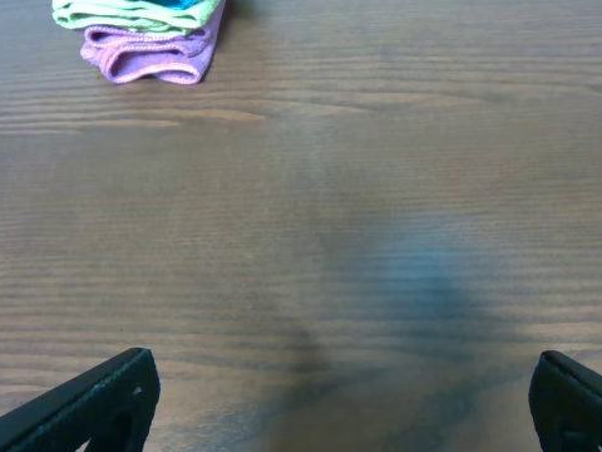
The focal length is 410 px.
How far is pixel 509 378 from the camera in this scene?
0.179 meters

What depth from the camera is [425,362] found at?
7.42 inches

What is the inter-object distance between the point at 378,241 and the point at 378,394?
83mm

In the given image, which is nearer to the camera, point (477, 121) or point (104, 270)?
point (104, 270)

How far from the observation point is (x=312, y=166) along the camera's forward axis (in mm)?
268

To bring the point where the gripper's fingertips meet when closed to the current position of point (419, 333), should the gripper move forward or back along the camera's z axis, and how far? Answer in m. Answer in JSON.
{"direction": "forward", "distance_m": 0.102}

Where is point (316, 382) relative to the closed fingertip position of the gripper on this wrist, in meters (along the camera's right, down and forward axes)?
(-0.001, 0.039, 0.096)

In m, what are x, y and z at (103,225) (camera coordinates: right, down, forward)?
(-0.119, 0.000, 0.260)

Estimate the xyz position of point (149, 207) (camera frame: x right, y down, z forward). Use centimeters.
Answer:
(-9.3, -1.1, 26.4)

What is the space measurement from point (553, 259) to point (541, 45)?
207mm

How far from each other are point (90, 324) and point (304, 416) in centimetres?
12.2

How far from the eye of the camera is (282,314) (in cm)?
21.2

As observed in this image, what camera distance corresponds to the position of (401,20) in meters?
0.356

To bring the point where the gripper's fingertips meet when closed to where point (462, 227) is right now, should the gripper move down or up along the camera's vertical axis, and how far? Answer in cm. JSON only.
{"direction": "up", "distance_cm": 3.3}

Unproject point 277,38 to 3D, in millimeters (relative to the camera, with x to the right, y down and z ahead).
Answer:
(-20, -164, 359)

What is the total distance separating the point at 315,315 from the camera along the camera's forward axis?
0.209 m

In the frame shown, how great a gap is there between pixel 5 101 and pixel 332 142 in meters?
0.267

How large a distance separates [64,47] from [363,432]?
0.401 m

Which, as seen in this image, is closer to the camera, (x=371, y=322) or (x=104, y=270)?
(x=371, y=322)

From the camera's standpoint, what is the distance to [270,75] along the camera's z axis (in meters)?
0.328

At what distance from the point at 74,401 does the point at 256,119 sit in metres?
0.251

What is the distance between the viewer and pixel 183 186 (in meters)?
0.270

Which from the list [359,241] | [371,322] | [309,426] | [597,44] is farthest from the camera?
[597,44]

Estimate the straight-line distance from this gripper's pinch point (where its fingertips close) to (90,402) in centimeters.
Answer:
4.9

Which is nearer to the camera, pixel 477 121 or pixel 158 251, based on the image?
pixel 158 251

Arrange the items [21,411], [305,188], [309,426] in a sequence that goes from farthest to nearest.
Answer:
[305,188], [309,426], [21,411]

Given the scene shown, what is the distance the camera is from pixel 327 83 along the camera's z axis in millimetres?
315
